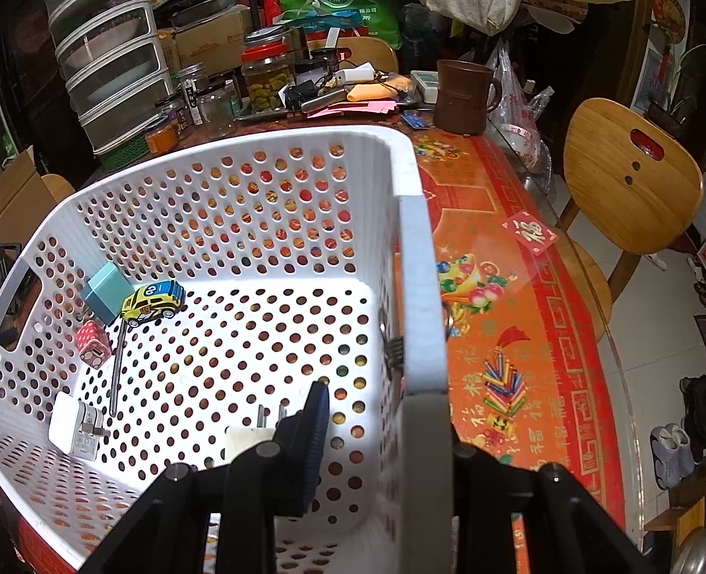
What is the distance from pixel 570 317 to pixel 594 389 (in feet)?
0.21

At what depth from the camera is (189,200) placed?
0.19 metres

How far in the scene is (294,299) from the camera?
22.7cm

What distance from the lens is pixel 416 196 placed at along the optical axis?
0.10 m

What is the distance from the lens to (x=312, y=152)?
0.532 ft

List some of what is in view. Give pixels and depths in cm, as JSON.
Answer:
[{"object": "white basket", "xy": [420, 288], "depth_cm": 7.9}]

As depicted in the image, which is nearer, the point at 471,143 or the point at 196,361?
the point at 196,361

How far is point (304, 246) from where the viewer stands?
8.51 inches

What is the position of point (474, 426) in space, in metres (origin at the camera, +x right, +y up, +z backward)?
(0.078, -0.088, -0.170)

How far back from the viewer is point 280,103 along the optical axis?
49.1cm

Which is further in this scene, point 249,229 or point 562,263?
point 562,263

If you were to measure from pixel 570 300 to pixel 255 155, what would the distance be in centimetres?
27.0

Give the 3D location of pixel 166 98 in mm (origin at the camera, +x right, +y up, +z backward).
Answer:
(-391, 405, -463)

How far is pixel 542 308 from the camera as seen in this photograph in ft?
0.71

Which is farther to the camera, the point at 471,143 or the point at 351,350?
the point at 471,143

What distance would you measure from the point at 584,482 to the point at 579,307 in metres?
0.15

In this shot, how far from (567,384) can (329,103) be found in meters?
0.52

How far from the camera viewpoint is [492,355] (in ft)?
0.65
